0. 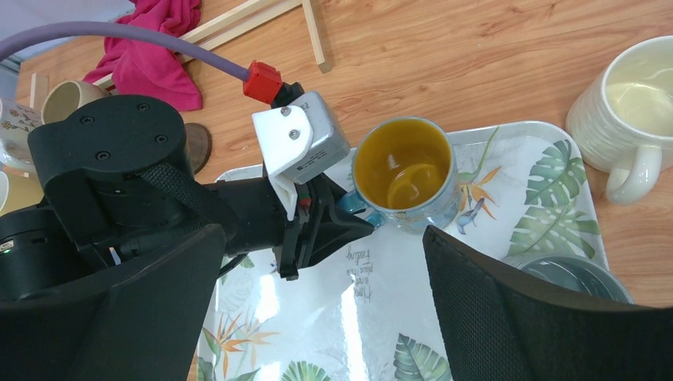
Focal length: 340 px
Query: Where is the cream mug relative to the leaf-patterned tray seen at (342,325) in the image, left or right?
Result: Right.
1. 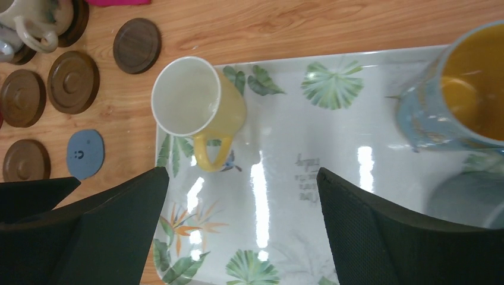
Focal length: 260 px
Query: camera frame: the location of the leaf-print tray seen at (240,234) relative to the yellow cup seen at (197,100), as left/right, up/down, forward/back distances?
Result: Right: 5.1 centimetres / down: 17.2 centimetres / forward: 2.6 centimetres.
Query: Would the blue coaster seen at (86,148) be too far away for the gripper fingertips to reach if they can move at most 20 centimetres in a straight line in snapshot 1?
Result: Yes.
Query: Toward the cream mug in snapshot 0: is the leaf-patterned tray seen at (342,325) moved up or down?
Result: Up.
